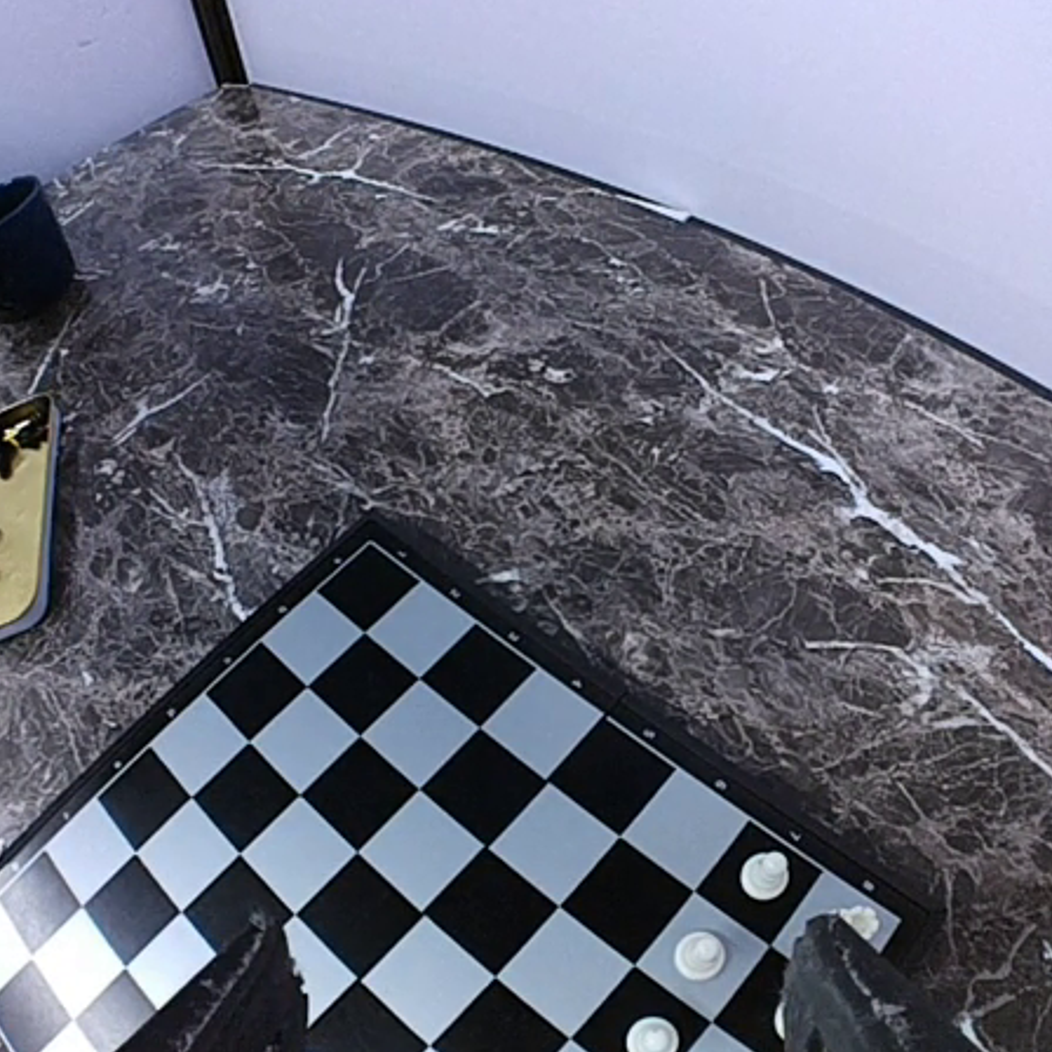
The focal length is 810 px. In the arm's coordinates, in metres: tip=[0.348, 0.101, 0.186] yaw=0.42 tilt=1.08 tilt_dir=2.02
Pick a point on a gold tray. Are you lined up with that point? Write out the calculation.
Gold tray: at (3, 607)
Where the gripper would land if it went straight down: (573, 1027)
Error right in the picture ≈ -0.291 m
Error up in the picture ≈ 0.176 m
Picture right, in the arm's axes = (cos(yaw), sin(yaw)) = (cos(0.42), sin(0.42)) = (0.913, 0.408)
Picture up, in the arm's axes = (-sin(yaw), cos(yaw)) = (-0.408, 0.913)
Move = error right * picture right + error up * picture up = -0.291 * (0.913, 0.408) + 0.176 * (-0.408, 0.913) = (-0.337, 0.042) m
Target = tip + move = (0.348, 0.101) + (-0.337, 0.042) = (0.011, 0.143) m
Length of the move = sqrt((-0.337)^2 + 0.042^2) = 0.340 m
Lined up (within 0.02 m)? 0.340 >= 0.02, so no
